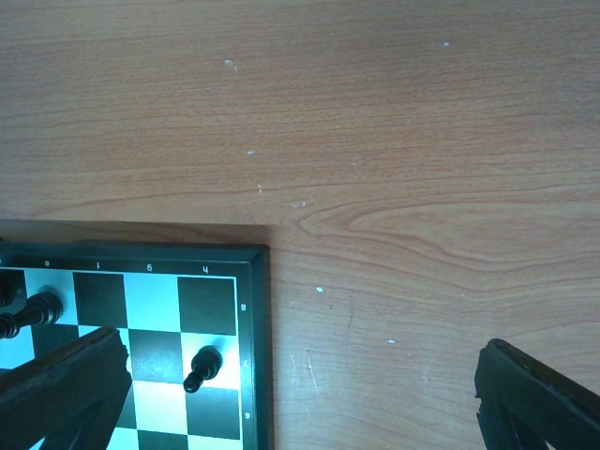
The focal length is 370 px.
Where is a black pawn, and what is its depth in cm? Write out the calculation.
Location: (207, 363)
Endpoints: (185, 389), (218, 351)
Size in the image = sqrt((218 - 185)**2 + (389 - 351)**2) = 50 px
Actual size ~ 2.6 cm
Depth = focal length * actual size / size in the image = 370 * 2.6 / 50 = 19.2 cm
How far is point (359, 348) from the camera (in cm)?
20.3
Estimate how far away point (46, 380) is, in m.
0.065
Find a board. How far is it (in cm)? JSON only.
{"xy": [173, 300], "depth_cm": 19.7}
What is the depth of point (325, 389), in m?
0.210
